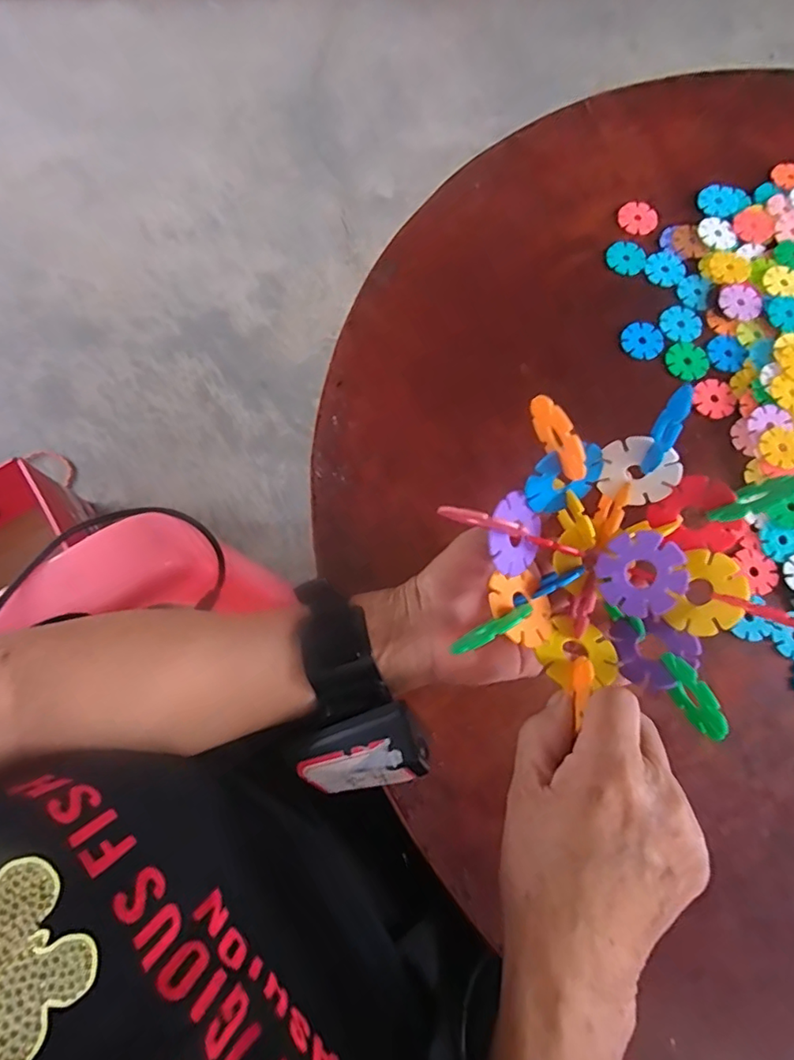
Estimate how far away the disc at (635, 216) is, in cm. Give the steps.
Endpoints: (616, 219), (658, 219)
Actual size ≈ 3.6 cm
Apparent size = 658 - 616 = 42 px
Focal length ≈ 560 px
Depth = focal length · actual size / apparent size = 560 · 3.6 / 42 = 48.0 cm
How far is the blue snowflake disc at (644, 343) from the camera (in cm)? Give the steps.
Endpoints: (619, 341), (664, 341)
Actual size ≈ 3.6 cm
Apparent size = 664 - 619 = 45 px
Depth = focal length · actual size / apparent size = 560 · 3.6 / 45 = 44.8 cm
